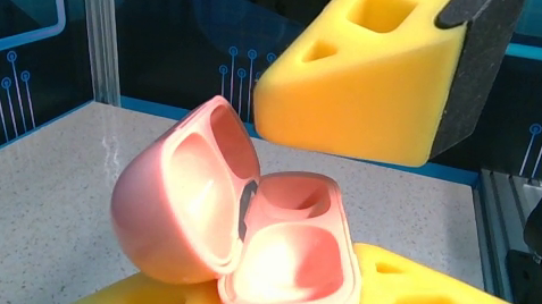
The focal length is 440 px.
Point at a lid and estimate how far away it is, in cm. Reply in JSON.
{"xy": [181, 196], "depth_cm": 5.9}
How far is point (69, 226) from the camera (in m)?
0.530
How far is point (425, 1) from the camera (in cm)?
8.1
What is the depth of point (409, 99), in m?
0.083
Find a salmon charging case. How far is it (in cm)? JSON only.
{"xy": [272, 279], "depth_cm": 6.8}
